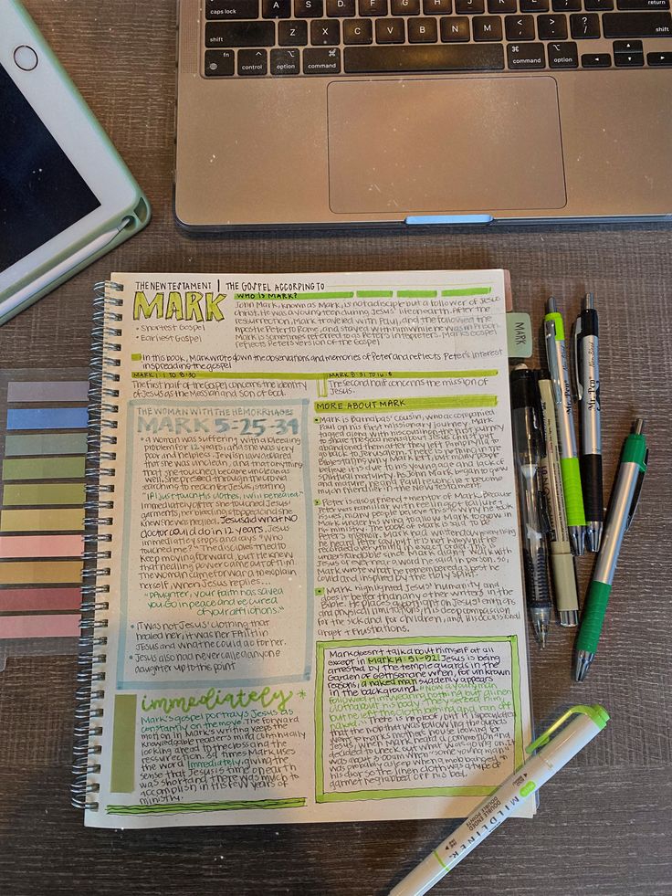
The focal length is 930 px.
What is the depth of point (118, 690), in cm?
47.0
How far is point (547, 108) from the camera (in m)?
0.517
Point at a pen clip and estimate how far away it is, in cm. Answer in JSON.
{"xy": [560, 722], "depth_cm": 47.3}
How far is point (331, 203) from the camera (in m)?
0.510
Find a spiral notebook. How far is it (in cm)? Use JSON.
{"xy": [297, 549], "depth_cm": 48.5}
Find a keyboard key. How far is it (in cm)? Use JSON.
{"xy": [424, 58], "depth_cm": 51.8}
